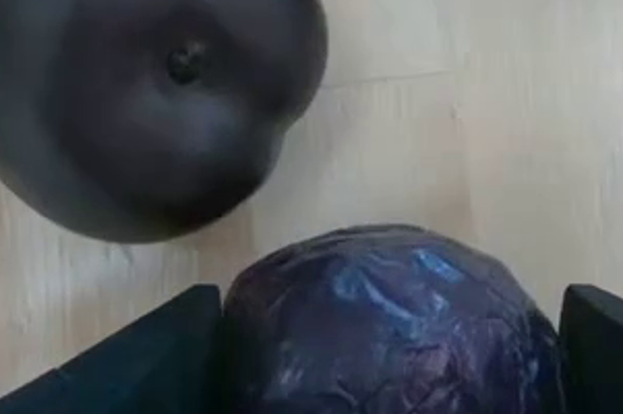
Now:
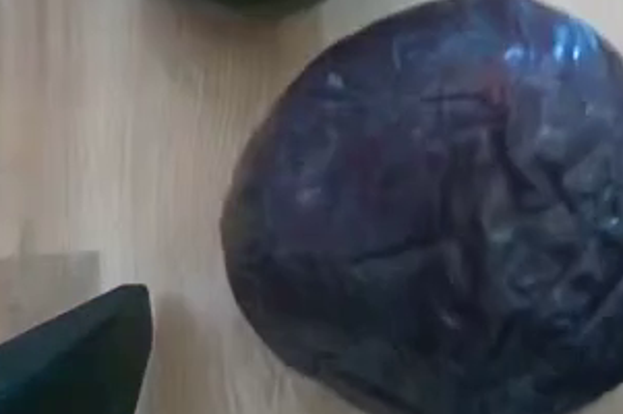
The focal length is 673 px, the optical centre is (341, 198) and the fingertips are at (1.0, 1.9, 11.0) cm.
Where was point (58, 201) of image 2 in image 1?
[9, 375]
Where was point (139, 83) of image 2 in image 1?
[74, 256]
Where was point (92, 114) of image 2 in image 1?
[32, 288]
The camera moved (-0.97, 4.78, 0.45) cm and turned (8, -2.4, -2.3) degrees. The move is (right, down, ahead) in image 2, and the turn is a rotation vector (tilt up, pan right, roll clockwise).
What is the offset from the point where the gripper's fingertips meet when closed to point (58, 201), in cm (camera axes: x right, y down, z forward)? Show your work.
Match in image 1: (9, 375)
Lens distortion: small
Without the rotation = (9, 375) rotated by (-8, 2.4, 2.3) degrees = (20, 462)
Disparity in y = 462 - 201 = 261 px
Pixels from centre = 462 - 198 = 264 px
Depth = (focal length * move down - pixels from centre * move ahead) / disparity = (673 * 4.78 - 264 * 0.45) / 261 = (3216.94 - 118.8) / 261 = 3098.14 / 261 = 11.9 cm
Right of the camera = (x - centre x) * depth / focal length = (58 - 341) * 11.9 / 673 = -5.0 cm
Down from the camera = (y - centre y) * depth / focal length = (201 - 198) * 11.9 / 673 = 0.1 cm
From the fingertips = (right, down, depth) - fingertips = (-5.0, 0.1, 11.9) - (1.0, 1.9, 11.0) = (-6.0, -1.8, 0.9) cm
Is that point where the fingertips would close? no
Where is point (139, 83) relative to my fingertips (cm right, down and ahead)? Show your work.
Match in image 1: (74, 256)
Lens distortion: small
Without the rotation = (74, 256) rotated by (-8, 2.4, 2.3) degrees = (97, 340)
Disparity in y = 340 - 83 = 257 px
Pixels from centre = 340 - 198 = 142 px
Depth = (focal length * move down - pixels from centre * move ahead) / disparity = (673 * 4.78 - 142 * 0.45) / 257 = (3216.94 - 63.9) / 257 = 3153.04 / 257 = 12.3 cm
Right of the camera = (x - centre x) * depth / focal length = (139 - 341) * 12.3 / 673 = -3.7 cm
Down from the camera = (y - centre y) * depth / focal length = (83 - 198) * 12.3 / 673 = -2.1 cm
From the fingertips = (right, down, depth) - fingertips = (-3.7, -2.1, 12.3) - (1.0, 1.9, 11.0) = (-4.7, -4.0, 1.3) cm
Is that point where the fingertips would close? no
